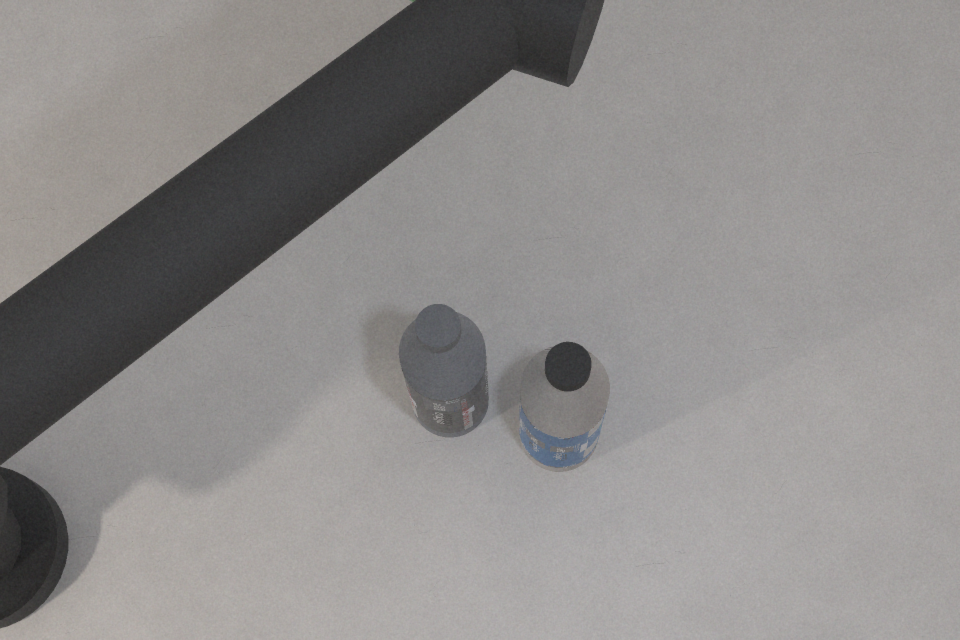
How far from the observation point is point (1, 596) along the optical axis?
982 millimetres

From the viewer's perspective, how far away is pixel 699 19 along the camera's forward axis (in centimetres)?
116.0

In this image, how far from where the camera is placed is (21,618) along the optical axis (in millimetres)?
1004

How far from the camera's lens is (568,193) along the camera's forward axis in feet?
3.645

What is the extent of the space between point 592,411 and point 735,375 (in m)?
0.198

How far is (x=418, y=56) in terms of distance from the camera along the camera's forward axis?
0.804 meters

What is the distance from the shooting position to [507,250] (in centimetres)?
109.6

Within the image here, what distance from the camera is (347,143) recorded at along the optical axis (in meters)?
0.787

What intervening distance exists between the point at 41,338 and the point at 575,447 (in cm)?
39.7

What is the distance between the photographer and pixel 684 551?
1.016 metres

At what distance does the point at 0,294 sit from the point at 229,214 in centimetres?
41.9

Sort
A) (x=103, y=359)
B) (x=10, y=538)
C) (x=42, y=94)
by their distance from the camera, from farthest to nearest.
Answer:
(x=42, y=94) > (x=10, y=538) > (x=103, y=359)

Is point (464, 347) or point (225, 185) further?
point (464, 347)

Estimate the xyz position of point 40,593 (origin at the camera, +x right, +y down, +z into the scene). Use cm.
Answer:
(-32.5, 20.2, 99.4)

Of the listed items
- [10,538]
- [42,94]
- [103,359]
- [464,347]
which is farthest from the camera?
[42,94]

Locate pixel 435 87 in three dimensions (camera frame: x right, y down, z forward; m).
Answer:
(-0.027, -0.140, 0.810)

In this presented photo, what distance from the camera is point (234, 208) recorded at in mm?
761

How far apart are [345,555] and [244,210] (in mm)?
355

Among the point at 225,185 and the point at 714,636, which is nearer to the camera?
the point at 225,185

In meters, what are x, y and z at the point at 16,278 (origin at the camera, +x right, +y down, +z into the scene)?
(-0.379, -0.034, 1.099)

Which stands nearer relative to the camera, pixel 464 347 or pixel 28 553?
pixel 464 347

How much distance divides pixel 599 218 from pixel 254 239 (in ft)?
1.329

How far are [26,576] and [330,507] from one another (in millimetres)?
227
